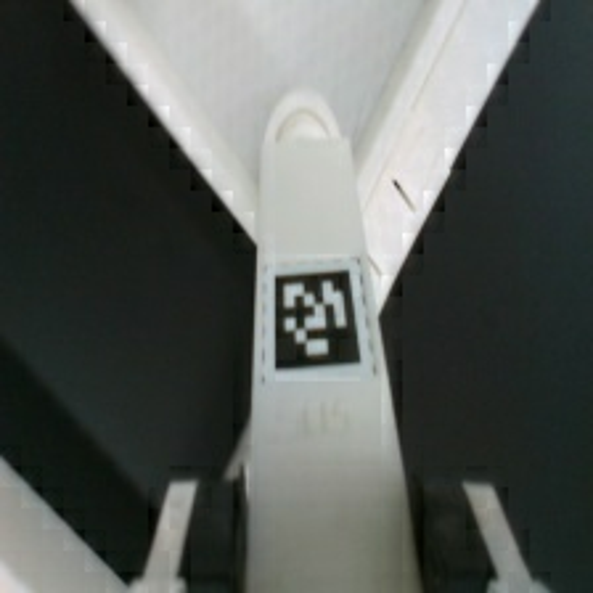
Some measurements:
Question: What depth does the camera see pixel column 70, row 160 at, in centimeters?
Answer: Roughly 19.0cm from the viewpoint.

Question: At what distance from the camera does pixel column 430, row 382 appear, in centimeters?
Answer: Looks like 21.0cm.

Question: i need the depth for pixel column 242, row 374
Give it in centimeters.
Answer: Depth: 20.9cm.

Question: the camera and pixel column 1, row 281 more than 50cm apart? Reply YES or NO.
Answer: NO

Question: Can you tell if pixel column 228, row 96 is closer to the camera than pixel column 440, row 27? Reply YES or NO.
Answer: NO

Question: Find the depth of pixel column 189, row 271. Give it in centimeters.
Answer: It's 20.0cm away.

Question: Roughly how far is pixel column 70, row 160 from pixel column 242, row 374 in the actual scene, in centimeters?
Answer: About 9.6cm, straight-line.

